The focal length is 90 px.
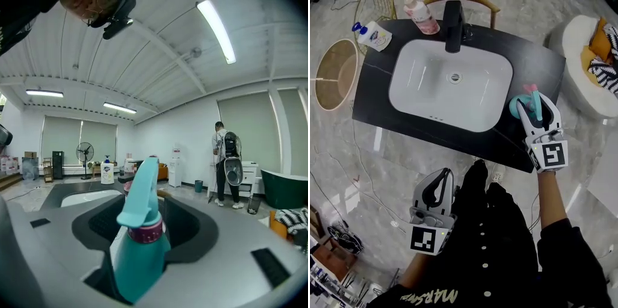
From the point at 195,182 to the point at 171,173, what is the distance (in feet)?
2.576

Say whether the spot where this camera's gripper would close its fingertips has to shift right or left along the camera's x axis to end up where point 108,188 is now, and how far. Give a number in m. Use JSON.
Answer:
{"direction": "left", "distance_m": 0.256}

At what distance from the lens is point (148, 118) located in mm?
4102

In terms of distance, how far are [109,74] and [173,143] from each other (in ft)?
9.162

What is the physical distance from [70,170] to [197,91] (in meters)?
5.308

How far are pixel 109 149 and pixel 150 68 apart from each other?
3676 millimetres

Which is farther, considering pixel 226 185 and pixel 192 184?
pixel 192 184

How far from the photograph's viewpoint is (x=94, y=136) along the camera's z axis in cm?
357.1

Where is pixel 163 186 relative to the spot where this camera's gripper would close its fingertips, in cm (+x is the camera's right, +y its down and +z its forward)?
(32.0, 92.6, 251.9)

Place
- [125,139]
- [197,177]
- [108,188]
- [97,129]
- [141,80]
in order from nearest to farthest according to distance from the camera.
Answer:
[108,188], [141,80], [197,177], [97,129], [125,139]

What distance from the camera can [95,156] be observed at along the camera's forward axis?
3.616 m

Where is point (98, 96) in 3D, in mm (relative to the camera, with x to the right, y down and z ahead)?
(-1789, -1894, 2334)

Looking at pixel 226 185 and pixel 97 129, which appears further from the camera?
pixel 97 129

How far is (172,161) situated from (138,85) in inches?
95.18

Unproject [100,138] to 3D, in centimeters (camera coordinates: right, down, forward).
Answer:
(-247.7, -71.7, 377.3)

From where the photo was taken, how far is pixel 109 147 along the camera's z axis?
159.41 inches

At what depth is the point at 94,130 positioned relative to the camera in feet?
11.744

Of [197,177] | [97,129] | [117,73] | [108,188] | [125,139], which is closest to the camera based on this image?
[108,188]

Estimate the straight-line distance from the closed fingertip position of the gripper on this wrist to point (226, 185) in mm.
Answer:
2495

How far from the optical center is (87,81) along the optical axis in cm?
158.0

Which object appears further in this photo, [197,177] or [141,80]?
[197,177]

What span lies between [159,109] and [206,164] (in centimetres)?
261.9

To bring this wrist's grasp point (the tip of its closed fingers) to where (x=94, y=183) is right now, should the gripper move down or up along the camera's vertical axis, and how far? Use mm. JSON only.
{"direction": "down", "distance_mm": 158}

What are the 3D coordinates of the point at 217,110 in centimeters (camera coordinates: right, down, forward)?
(178.5, -118.0, 210.2)

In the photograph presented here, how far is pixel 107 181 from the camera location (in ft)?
1.881

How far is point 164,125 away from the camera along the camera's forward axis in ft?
11.187

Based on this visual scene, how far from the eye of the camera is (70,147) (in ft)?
9.499
